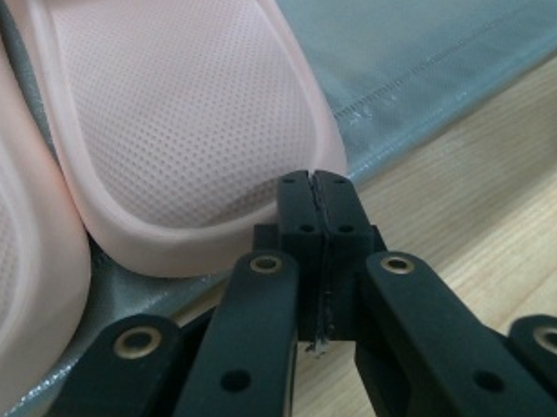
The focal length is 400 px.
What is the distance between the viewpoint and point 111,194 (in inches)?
4.25

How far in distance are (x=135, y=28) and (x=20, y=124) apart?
49mm

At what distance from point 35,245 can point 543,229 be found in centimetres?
16.8

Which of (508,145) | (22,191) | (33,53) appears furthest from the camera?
(508,145)

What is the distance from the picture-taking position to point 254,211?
111 mm

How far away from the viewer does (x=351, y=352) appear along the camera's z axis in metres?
0.12

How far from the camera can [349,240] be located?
8.1cm

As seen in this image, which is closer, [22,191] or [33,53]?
[22,191]

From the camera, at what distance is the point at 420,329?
0.193ft

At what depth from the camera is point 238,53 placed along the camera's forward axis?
5.21 inches

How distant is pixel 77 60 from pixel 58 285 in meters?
0.07

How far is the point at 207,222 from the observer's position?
0.364 ft

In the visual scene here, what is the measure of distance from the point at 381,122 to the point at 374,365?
0.11 metres

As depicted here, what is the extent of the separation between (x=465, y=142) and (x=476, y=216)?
0.03 metres

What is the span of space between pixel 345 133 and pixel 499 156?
65 mm

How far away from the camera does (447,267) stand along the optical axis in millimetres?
137

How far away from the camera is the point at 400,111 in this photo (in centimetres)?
16.1

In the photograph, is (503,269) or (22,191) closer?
(22,191)

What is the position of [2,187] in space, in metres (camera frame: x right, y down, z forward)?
(-0.075, -0.006, 0.108)

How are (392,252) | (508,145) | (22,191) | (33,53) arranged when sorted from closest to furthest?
(392,252) < (22,191) < (33,53) < (508,145)

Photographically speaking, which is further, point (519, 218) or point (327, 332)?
point (519, 218)

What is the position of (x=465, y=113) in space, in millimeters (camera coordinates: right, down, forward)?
(81, -41, 168)

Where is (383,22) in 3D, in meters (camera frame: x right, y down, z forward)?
(0.050, -0.088, 0.185)
